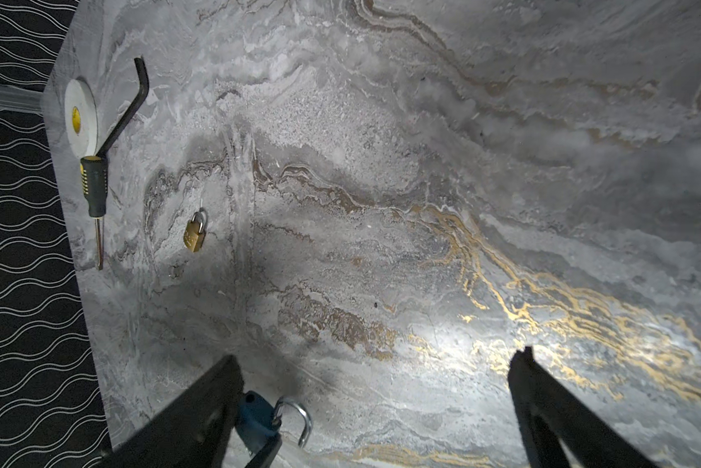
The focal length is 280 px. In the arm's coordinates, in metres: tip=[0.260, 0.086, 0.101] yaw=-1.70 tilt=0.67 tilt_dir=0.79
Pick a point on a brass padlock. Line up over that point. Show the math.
Brass padlock: at (194, 230)
Where the gripper would land: (450, 288)
Offset right in the image ≈ -0.276 m
Offset up in the image ≈ 0.015 m
Image right, in the arm's axes = (cos(yaw), sin(yaw)) = (cos(-1.70), sin(-1.70)) = (-0.129, -0.992)
Image up, in the arm's axes = (-sin(yaw), cos(yaw)) = (0.992, -0.129)
Move = offset right · image right + offset up · image up = -0.276 · (-0.129, -0.992) + 0.015 · (0.992, -0.129) = (0.050, 0.272) m
Target = tip + move = (0.260, 0.086) + (0.050, 0.272) = (0.310, 0.358) m
Length of the move = √(0.050² + 0.272²) = 0.277 m
Lined up before the move (within 0.02 m)? 0.277 ≥ 0.02, so no
